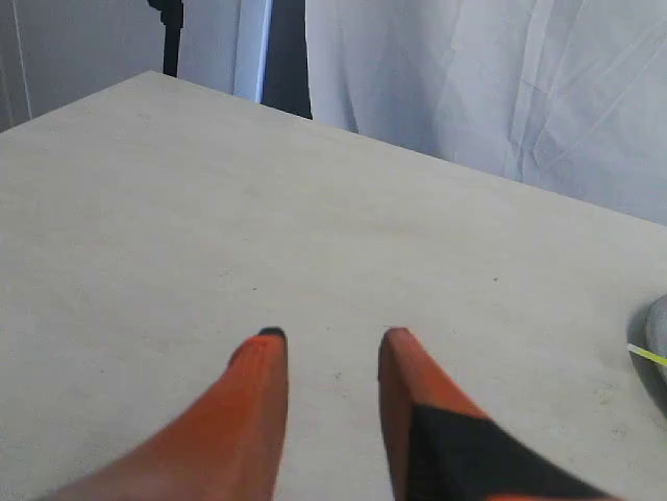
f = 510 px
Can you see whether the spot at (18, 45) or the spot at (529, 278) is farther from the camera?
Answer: the spot at (18, 45)
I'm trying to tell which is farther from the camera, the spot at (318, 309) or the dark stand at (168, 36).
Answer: the dark stand at (168, 36)
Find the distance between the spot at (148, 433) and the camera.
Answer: 281 millimeters
